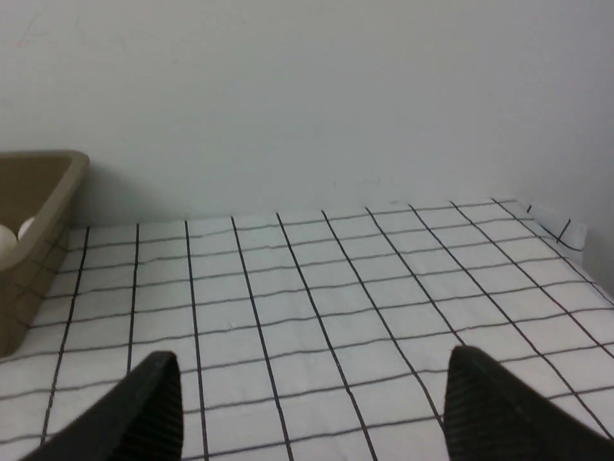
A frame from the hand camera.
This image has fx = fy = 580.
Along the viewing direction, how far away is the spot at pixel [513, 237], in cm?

Maybe 57.1 centimeters.

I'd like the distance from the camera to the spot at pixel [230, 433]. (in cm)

Its depth is about 34.9 centimeters.

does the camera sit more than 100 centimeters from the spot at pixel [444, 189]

No

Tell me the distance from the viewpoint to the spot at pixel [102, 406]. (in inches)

Roughly 3.6 inches.

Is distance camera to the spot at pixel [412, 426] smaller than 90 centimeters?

Yes

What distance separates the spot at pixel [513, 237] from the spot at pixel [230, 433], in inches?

Around 13.8 inches, point to point.

